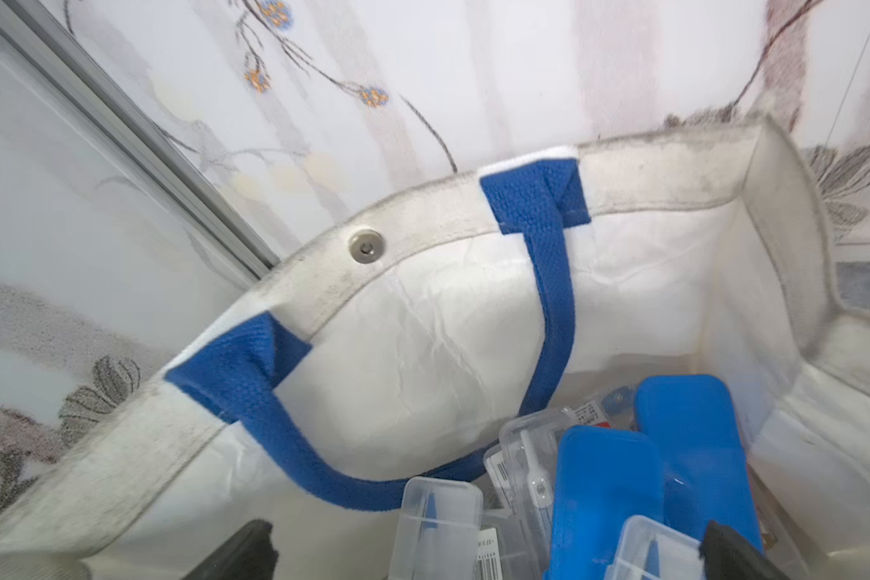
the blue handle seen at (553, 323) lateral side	right
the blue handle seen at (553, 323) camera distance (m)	0.220
